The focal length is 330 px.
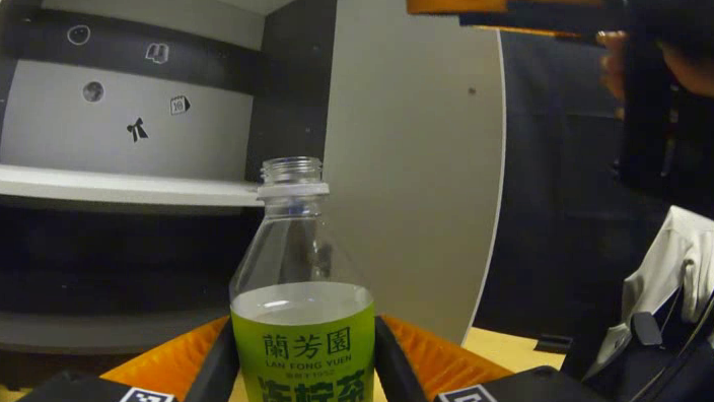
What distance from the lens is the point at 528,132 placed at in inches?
38.56

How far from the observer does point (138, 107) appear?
1.534 ft

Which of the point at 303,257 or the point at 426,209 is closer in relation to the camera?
the point at 303,257

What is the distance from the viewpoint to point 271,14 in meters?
0.612

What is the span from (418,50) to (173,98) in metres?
0.457

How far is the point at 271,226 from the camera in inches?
4.81

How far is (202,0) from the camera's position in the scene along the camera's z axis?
0.503 m

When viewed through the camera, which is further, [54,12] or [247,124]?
[247,124]

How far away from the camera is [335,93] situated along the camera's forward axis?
44.6 cm

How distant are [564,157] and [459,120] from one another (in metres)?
0.825

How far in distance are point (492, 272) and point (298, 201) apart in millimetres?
1113

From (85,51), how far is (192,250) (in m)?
0.489

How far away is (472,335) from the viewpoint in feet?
2.066

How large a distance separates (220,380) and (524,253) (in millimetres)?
1102

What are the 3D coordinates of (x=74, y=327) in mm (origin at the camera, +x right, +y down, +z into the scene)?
(-323, 190, 251)

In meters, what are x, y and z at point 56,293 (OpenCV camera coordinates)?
(-0.422, 0.176, 0.302)

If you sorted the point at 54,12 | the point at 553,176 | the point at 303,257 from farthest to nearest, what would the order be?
the point at 553,176, the point at 54,12, the point at 303,257

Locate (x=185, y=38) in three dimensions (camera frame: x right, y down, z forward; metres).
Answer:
(-0.332, -0.364, 0.499)

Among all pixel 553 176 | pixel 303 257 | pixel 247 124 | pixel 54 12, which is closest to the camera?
pixel 303 257

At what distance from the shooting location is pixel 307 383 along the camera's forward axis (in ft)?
0.351

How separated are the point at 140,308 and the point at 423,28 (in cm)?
56.9

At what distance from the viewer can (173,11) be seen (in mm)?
465

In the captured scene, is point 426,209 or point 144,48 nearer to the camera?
point 426,209
